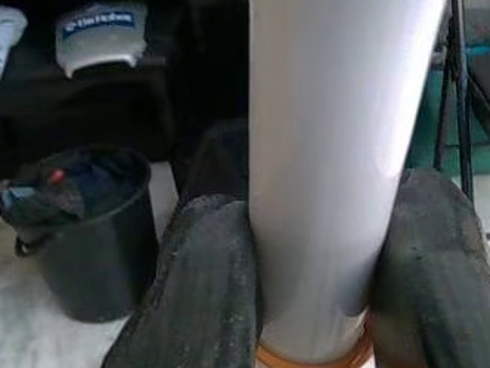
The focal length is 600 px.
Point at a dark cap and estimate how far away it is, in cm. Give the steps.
Pixel: (104, 37)
Opposite edges: (55, 45), (145, 30)
Span in the image = √((145 - 55)² + (45 - 30)²) = 91 px
True span ≈ 16.7 cm
Distance = focal length · true span / span in the image = 600 · 16.7 / 91 = 110.1 cm
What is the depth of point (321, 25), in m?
0.063
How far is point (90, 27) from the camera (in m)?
1.094
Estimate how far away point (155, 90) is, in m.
1.102
